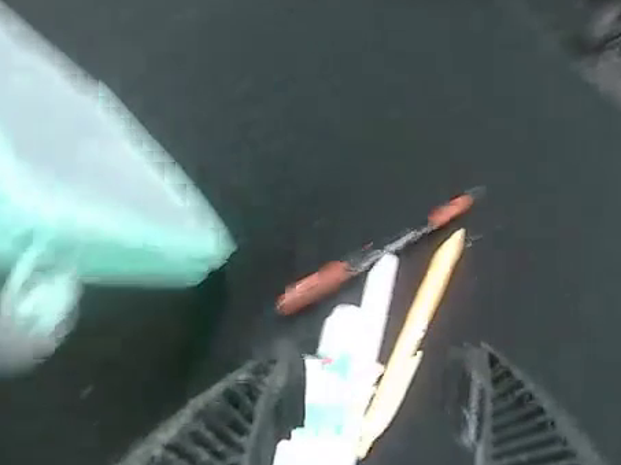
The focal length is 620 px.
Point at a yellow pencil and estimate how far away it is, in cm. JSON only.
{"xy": [406, 354], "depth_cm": 34.8}
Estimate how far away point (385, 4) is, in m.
0.421
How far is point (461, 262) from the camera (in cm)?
37.6
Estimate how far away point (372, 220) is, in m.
0.368
